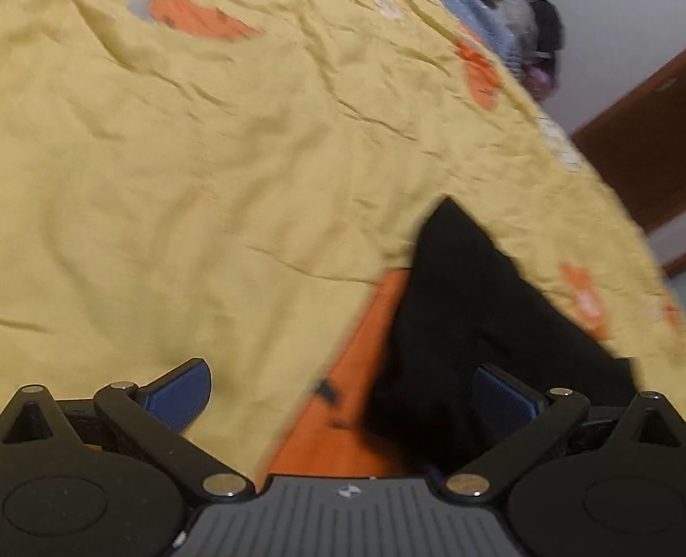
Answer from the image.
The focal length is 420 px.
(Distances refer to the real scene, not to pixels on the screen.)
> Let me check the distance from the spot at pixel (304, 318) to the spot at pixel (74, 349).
0.10 metres
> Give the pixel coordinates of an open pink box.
Open pink box not found
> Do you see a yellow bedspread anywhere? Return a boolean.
True
